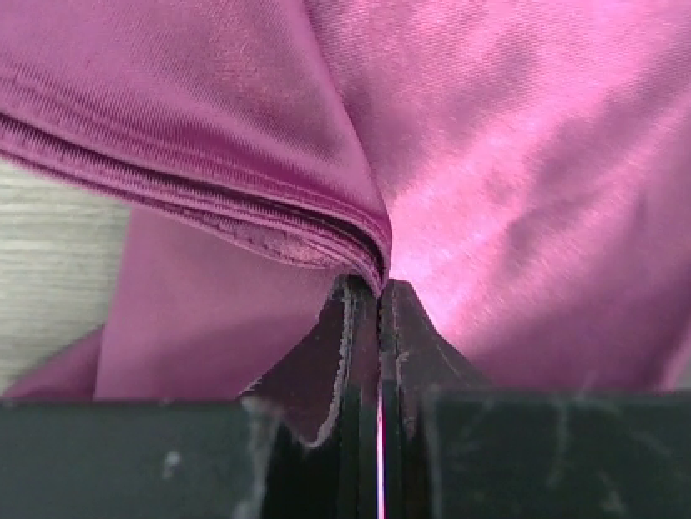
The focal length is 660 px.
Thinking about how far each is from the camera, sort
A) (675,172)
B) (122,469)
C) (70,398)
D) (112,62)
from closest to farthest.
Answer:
1. (122,469)
2. (112,62)
3. (675,172)
4. (70,398)

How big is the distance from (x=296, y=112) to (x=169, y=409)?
117 mm

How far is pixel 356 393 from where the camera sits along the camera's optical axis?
8.9cm

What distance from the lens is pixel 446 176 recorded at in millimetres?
164

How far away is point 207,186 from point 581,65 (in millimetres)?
92

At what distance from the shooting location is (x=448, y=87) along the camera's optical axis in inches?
6.05

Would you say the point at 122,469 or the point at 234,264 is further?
the point at 234,264

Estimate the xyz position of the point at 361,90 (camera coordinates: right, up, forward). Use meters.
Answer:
(0.004, 0.040, 0.153)

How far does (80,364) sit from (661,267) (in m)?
0.163

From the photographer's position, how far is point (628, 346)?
0.189 m

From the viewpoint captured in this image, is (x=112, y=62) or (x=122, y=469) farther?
(x=112, y=62)

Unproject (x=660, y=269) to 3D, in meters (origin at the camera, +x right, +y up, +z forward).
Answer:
(0.088, -0.003, 0.177)

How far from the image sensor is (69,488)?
33 millimetres

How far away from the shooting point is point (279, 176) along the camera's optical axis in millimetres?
145

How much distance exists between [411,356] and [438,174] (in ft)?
0.247

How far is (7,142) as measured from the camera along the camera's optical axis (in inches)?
5.42

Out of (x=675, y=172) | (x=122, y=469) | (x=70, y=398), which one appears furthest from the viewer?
(x=70, y=398)

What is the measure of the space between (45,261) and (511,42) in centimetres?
13.3

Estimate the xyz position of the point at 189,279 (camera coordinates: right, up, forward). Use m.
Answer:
(-0.039, -0.005, 0.170)

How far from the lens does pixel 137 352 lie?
0.180 meters

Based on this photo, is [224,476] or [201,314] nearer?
[224,476]

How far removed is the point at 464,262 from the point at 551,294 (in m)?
0.027

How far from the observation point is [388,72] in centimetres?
15.2
